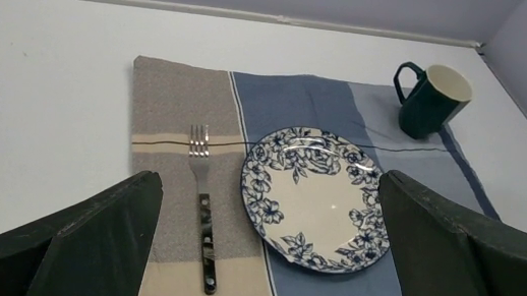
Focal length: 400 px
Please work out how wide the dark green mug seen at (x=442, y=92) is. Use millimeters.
Approx. 114 millimeters.
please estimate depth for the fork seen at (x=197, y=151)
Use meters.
Approx. 0.516 meters.
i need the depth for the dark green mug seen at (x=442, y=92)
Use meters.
Approx. 0.592 meters.
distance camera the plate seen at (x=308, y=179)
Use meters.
Approx. 0.541 meters.
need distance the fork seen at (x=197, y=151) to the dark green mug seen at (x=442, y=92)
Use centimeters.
Approx. 36.5 centimeters.
